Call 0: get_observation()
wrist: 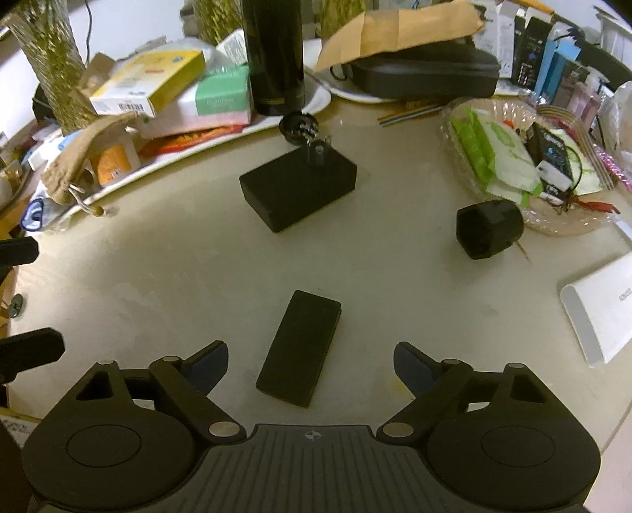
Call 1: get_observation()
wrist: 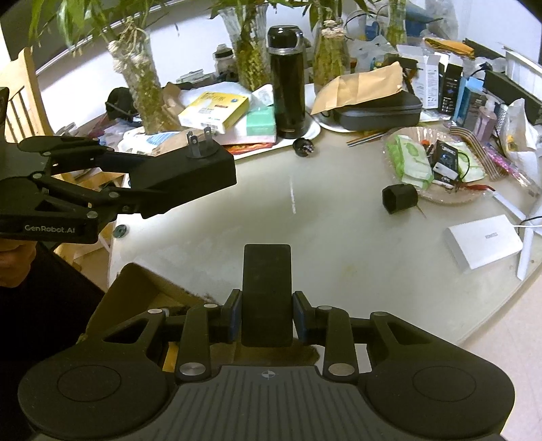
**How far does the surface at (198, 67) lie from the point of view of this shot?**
86.1 cm.

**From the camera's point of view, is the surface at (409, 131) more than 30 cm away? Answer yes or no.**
Yes.

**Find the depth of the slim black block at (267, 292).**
14.5 cm.

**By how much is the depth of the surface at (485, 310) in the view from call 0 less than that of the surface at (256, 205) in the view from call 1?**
21.9 cm.

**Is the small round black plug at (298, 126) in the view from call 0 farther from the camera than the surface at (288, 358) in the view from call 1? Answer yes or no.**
Yes.

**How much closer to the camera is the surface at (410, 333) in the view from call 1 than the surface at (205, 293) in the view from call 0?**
14.1 cm.

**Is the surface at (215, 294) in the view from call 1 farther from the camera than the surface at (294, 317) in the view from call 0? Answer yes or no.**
Yes.

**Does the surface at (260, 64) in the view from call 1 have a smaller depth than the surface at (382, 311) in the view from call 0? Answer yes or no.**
No.

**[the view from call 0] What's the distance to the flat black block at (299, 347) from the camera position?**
17.3 cm.

